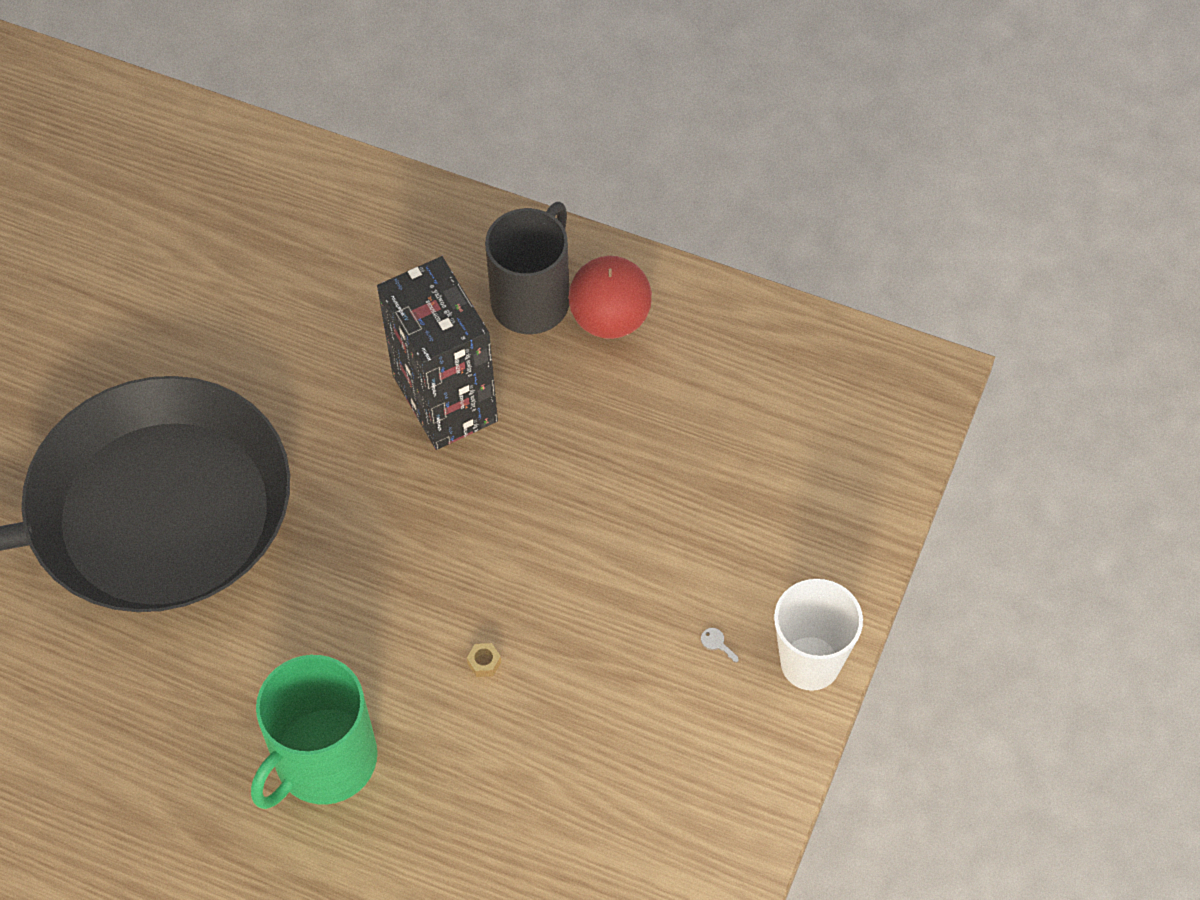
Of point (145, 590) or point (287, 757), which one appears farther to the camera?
point (145, 590)

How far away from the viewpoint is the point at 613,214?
315.0 cm

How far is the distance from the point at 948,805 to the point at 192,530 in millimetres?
1124

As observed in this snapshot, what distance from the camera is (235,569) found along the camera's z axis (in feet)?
6.521

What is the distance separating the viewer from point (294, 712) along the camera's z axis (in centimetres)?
190.0

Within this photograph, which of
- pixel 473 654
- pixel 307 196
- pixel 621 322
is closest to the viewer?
pixel 473 654

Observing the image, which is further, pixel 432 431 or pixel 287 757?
pixel 432 431

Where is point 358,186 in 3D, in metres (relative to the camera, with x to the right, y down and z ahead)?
(-0.240, -0.261, 2.198)

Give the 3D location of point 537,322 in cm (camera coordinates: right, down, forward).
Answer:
(-5.9, -12.1, 209.5)

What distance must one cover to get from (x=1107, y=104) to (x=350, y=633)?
1.733 meters

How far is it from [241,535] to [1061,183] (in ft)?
5.226

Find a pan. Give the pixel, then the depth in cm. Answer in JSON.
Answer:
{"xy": [154, 494], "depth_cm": 202.6}

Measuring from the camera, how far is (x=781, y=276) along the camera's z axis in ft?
10.157

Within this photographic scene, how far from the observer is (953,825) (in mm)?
2701

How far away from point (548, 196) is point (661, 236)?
0.175m

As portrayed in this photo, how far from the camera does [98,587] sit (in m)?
1.980

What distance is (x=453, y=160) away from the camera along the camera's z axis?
10.495 ft

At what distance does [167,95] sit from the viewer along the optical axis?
7.401ft

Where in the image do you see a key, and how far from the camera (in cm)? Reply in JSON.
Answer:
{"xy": [716, 642], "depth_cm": 194.9}
